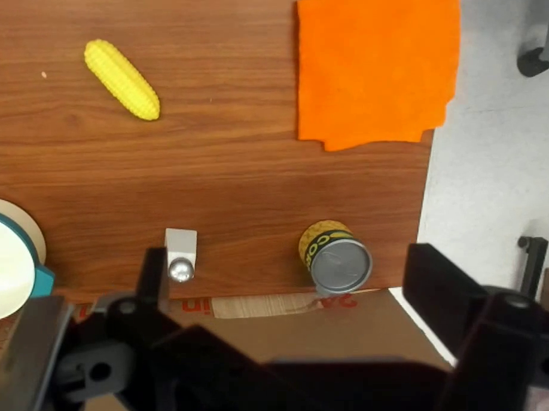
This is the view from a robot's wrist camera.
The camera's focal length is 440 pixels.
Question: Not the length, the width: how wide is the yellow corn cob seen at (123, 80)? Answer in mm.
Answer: About 34mm.

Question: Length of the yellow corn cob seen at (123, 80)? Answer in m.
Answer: About 0.092m.

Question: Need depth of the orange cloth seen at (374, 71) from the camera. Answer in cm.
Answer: About 43.7cm.

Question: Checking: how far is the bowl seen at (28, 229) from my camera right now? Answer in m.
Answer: About 0.451m.

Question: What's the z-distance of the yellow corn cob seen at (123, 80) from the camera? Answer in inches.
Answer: About 16.1in.

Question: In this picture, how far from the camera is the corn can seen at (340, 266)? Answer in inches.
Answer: About 18.0in.

